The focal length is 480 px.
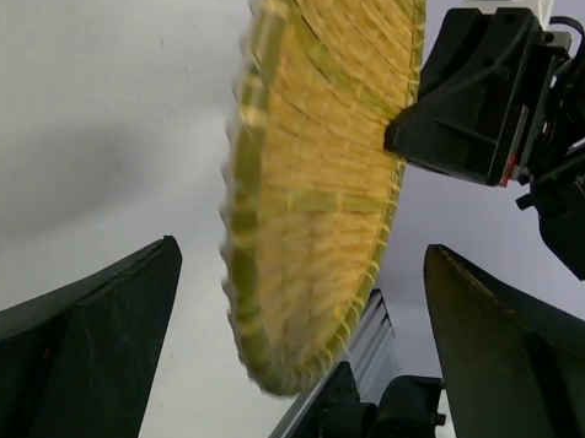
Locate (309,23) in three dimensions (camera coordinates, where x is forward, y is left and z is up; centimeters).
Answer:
(13.7, -0.5, 5.7)

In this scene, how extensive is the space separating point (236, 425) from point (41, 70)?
341mm

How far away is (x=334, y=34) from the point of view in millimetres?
154

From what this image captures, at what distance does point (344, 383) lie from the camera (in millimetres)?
632

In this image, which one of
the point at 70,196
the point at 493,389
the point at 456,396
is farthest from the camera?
the point at 70,196

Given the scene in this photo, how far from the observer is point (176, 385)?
40.2 centimetres

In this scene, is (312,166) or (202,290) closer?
(312,166)

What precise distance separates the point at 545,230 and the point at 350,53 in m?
0.26

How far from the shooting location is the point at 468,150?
26.6 centimetres

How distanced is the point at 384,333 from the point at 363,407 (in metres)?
0.27

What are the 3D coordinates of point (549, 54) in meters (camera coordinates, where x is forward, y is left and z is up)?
(0.261, -0.147, 0.094)

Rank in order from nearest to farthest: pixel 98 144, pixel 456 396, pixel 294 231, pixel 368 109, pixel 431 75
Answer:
pixel 456 396
pixel 294 231
pixel 368 109
pixel 431 75
pixel 98 144

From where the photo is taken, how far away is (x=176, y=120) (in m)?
0.45

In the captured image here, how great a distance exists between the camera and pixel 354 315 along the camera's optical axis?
0.20 meters

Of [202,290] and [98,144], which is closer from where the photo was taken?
[98,144]

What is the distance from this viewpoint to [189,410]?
1.345 feet

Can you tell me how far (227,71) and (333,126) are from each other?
40.0cm

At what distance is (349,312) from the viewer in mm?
206

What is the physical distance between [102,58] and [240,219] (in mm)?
349

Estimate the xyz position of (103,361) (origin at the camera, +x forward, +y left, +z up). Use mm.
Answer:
(101, 38, -29)

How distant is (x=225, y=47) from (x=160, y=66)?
12.1cm

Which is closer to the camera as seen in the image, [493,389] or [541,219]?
[493,389]

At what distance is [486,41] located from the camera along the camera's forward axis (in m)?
0.26
